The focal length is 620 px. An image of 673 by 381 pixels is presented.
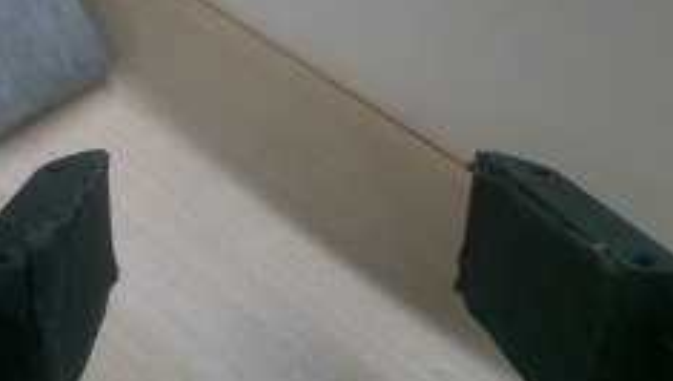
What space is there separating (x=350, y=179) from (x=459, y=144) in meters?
0.029

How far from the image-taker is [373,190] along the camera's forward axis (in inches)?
6.64

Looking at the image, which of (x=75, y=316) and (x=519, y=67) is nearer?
(x=75, y=316)

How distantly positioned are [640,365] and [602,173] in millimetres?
68

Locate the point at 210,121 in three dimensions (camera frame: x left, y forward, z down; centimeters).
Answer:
(3.6, 17.4, -2.0)

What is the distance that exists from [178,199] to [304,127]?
0.137ft

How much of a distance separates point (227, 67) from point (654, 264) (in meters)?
0.137

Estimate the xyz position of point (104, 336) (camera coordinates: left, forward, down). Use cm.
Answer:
(5.3, 13.7, 3.3)

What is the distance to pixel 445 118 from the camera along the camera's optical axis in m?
0.158

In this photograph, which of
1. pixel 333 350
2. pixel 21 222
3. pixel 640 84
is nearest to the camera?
pixel 21 222

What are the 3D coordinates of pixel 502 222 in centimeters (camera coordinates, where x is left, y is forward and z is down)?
(-2.3, 9.5, 0.4)

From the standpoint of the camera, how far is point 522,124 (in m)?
0.142

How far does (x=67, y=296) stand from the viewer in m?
0.075

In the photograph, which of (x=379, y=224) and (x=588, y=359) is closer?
(x=588, y=359)

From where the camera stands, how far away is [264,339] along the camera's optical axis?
14.3cm

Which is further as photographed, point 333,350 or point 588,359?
point 333,350

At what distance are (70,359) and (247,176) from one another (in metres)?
0.094

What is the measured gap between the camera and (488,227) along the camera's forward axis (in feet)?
0.321

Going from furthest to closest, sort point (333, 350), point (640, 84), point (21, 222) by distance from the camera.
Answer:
point (333, 350), point (640, 84), point (21, 222)

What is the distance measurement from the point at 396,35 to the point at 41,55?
9.8cm

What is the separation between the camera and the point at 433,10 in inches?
5.19

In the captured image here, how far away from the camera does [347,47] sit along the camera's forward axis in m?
0.160

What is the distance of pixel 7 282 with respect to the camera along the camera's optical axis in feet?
0.209
